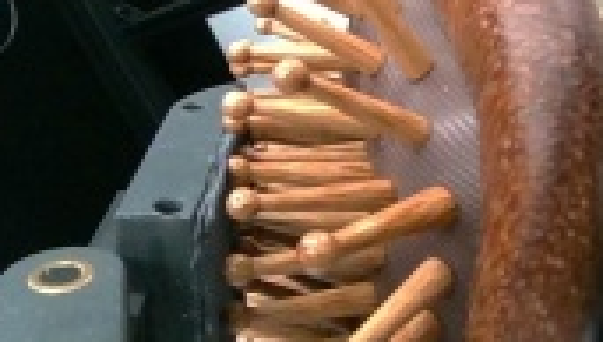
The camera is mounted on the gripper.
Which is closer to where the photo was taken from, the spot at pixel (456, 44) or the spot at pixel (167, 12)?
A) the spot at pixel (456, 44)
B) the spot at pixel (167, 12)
A) the spot at pixel (456, 44)
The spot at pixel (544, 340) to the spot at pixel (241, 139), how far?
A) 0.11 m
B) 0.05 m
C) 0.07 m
B) 0.05 m
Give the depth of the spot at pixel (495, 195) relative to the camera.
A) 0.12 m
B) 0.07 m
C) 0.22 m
B) 0.07 m
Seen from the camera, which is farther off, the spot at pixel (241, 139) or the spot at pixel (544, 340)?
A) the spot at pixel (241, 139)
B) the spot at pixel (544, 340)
A) the spot at pixel (241, 139)
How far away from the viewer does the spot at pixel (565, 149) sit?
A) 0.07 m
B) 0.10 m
A) 0.07 m
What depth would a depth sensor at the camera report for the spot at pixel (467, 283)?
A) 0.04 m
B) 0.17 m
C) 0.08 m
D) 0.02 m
C) 0.08 m
